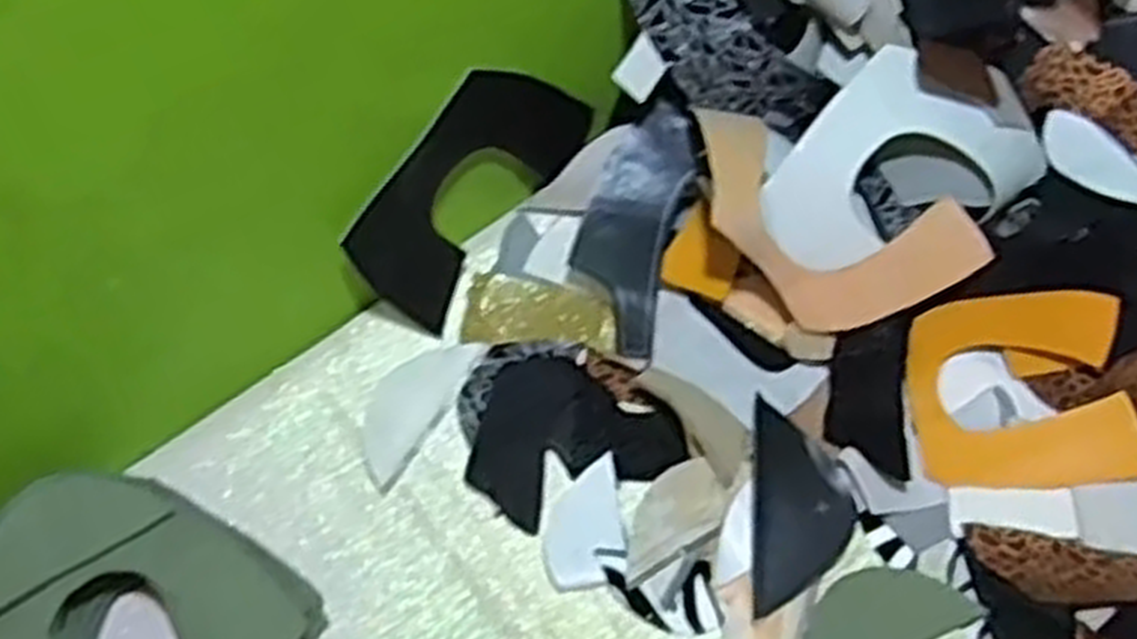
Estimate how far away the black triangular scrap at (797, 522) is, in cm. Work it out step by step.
Edge pixels: (761, 399), (761, 619)
Real span ≈ 13.1 cm
Span in the image = 619 - 399 = 220 px
Focal length ≈ 1160 px
Distance = focal length * real span / span in the image = 1160 * 13.1 / 220 = 69.1 cm
